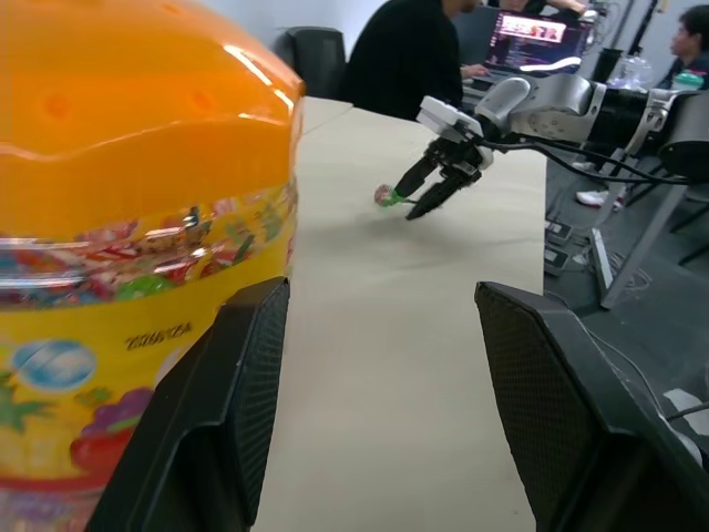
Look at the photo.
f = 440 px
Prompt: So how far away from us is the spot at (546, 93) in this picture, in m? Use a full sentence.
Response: From the viewpoint of this photo, the spot at (546, 93) is 0.417 meters away.

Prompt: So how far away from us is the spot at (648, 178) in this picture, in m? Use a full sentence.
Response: From the viewpoint of this photo, the spot at (648, 178) is 0.413 meters away.

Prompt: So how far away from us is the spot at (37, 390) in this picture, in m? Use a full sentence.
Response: From the viewpoint of this photo, the spot at (37, 390) is 0.116 meters away.

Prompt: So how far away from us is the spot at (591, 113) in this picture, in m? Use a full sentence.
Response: From the viewpoint of this photo, the spot at (591, 113) is 0.401 meters away.

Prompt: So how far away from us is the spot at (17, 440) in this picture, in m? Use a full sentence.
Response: From the viewpoint of this photo, the spot at (17, 440) is 0.124 meters away.

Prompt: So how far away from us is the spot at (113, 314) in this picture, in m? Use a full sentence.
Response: From the viewpoint of this photo, the spot at (113, 314) is 0.114 meters away.

